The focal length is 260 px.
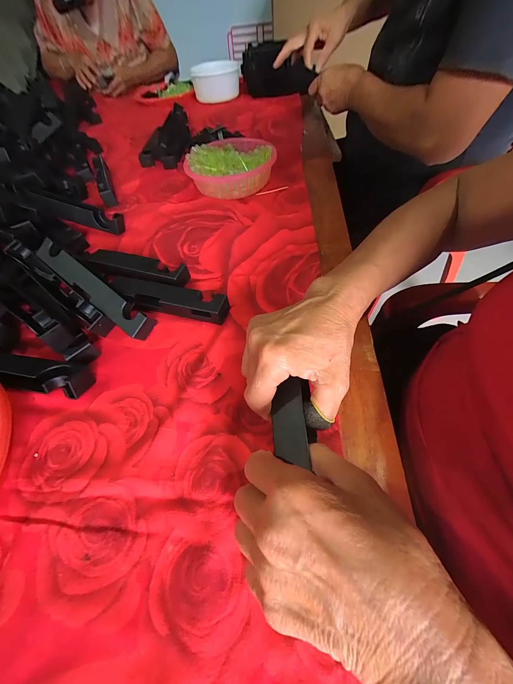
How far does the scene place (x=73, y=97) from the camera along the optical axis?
2.512ft

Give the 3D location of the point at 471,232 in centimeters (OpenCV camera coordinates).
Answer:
(22.5, -11.4, 28.1)

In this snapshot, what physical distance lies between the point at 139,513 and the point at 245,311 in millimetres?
227

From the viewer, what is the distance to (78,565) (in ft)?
0.637

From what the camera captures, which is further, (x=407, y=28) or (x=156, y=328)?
(x=407, y=28)

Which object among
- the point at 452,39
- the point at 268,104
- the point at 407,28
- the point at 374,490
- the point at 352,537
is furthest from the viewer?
the point at 268,104

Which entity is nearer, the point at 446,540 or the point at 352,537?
the point at 352,537

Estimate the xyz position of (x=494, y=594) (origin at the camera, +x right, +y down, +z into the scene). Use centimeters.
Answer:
(15.8, 16.8, 17.4)

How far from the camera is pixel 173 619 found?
172 millimetres

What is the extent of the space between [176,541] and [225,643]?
66 millimetres

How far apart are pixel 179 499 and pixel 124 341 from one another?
7.58 inches

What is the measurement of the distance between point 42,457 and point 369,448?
11.77 inches

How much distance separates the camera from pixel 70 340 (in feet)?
0.944

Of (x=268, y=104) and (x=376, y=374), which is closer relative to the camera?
(x=376, y=374)

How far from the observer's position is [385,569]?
11.8cm

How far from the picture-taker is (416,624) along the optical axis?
4.22 inches

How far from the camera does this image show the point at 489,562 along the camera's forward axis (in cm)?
17.9

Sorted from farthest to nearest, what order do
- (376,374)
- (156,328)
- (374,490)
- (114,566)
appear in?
(156,328)
(376,374)
(114,566)
(374,490)

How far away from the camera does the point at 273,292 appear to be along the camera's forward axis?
0.347 meters

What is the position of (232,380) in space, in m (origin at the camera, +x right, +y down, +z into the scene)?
(-0.026, 0.041, 0.275)

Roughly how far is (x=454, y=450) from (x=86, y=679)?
29.5 centimetres

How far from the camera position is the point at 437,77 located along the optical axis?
15.29 inches

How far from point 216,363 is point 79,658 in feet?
0.751
